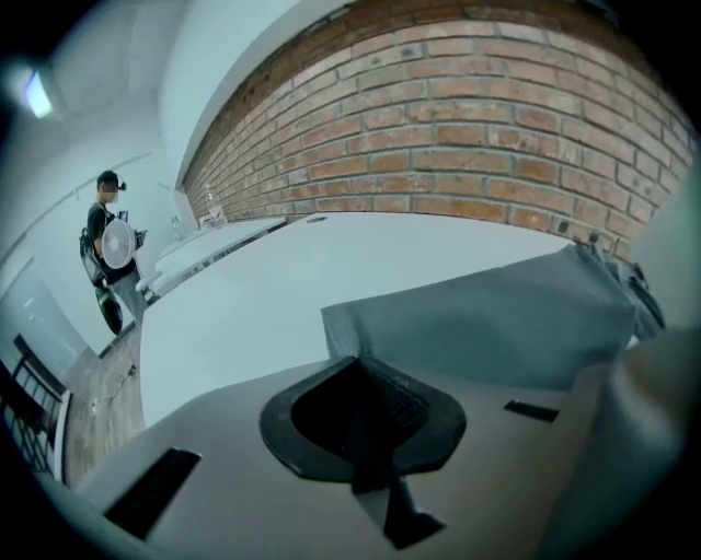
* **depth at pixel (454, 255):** 23 centimetres.
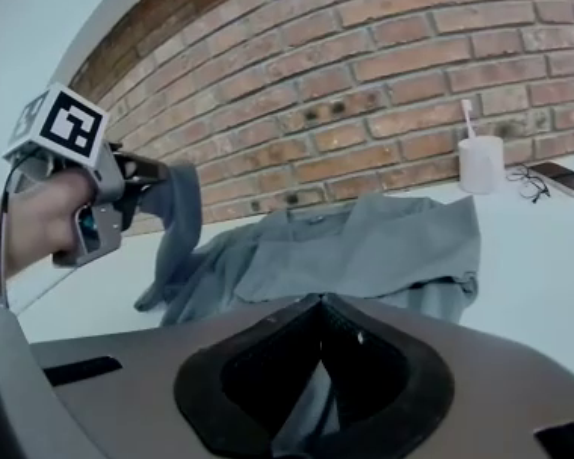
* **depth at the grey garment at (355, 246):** 32 centimetres.
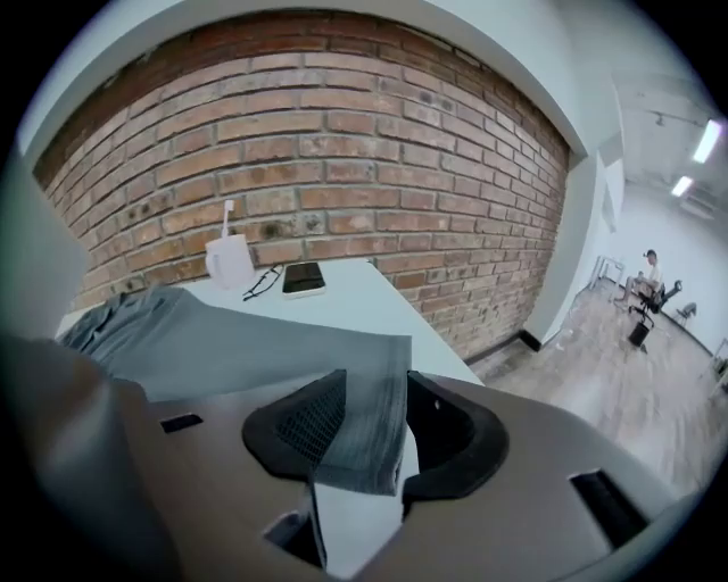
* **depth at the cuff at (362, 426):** 11 centimetres.
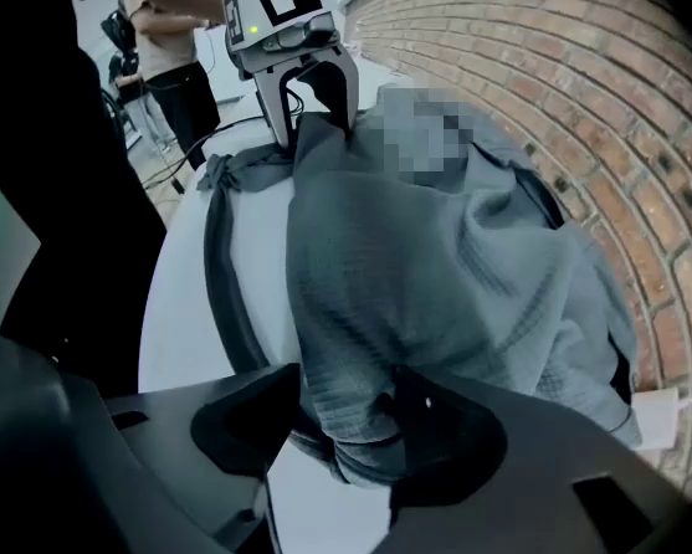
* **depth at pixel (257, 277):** 13 centimetres.
